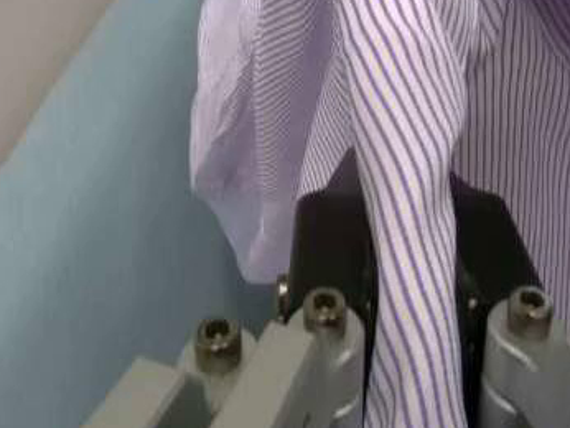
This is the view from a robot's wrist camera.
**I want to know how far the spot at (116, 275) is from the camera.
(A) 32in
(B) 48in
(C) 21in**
(C) 21in

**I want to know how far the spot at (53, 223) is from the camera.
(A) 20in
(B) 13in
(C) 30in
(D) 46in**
(A) 20in

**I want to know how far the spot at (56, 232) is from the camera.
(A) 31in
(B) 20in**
(B) 20in

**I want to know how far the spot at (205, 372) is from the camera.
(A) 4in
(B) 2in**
(A) 4in

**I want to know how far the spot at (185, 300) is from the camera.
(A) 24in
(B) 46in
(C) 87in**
(A) 24in

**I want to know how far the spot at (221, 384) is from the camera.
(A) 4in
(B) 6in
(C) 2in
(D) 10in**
(A) 4in

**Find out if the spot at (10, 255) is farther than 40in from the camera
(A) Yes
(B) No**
(B) No

